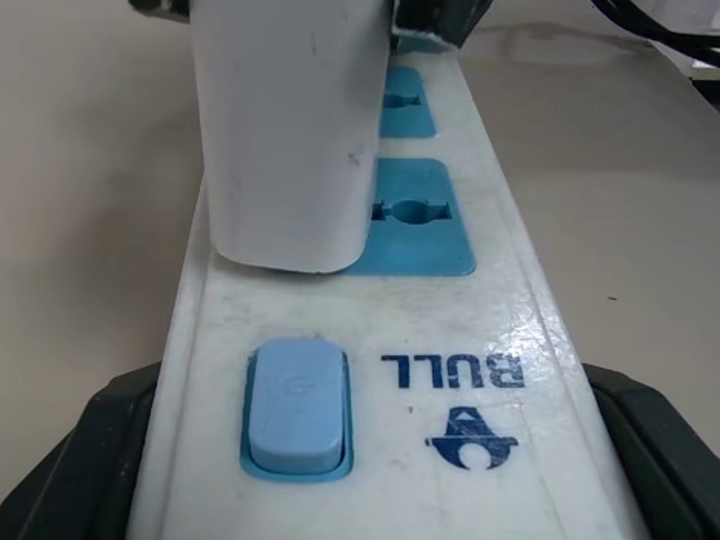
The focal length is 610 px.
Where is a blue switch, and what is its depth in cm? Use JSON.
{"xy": [299, 408], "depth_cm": 7.1}
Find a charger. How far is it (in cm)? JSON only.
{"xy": [285, 111], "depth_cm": 7.0}
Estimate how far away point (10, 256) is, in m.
0.13
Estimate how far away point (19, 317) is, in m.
0.12
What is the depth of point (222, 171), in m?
0.08
